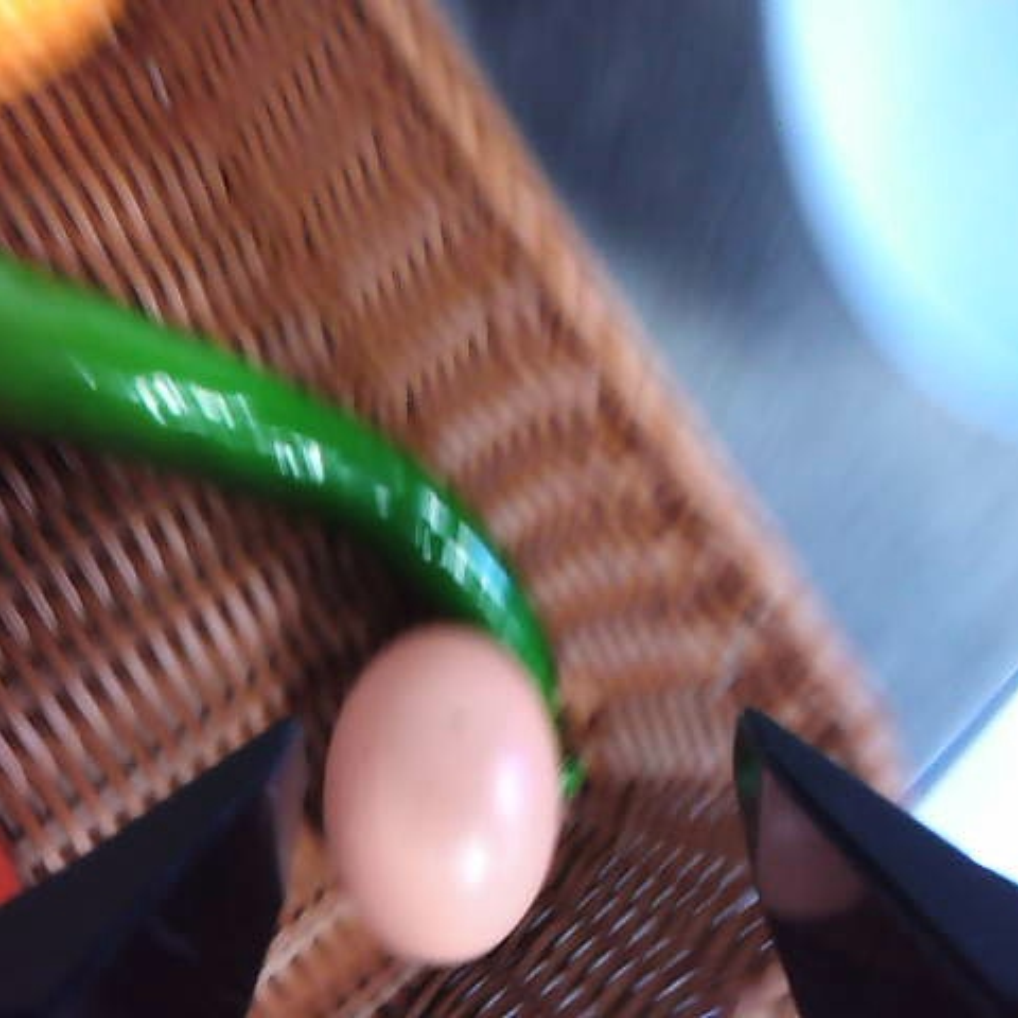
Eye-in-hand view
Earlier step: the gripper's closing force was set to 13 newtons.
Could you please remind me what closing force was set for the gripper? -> 13 newtons
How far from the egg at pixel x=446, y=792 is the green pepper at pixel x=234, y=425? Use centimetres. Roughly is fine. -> 8 cm.
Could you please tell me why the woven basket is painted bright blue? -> It isn't blue; the basket is brown.
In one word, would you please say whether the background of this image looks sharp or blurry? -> Blurry
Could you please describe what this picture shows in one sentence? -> A brown egg and a long, shiny green pepper lie in a woven brown basket, with the dark tips of a gripper on either side of the egg.
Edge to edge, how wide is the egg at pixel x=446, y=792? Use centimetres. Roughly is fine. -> 4 cm.
